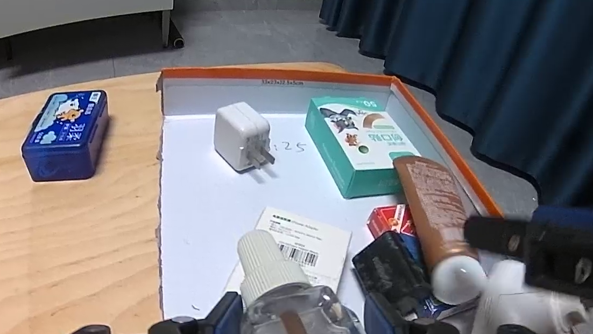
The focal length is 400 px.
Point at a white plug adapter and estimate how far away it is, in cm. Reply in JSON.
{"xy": [241, 136], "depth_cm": 28.3}
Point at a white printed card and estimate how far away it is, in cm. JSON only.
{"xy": [305, 241], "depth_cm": 23.7}
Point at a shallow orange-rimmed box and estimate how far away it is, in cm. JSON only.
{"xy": [211, 209], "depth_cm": 27.8}
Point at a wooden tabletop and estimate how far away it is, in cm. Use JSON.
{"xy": [9, 263], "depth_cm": 21.2}
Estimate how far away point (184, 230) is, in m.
0.26
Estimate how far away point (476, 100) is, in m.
1.12
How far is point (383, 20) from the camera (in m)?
1.37
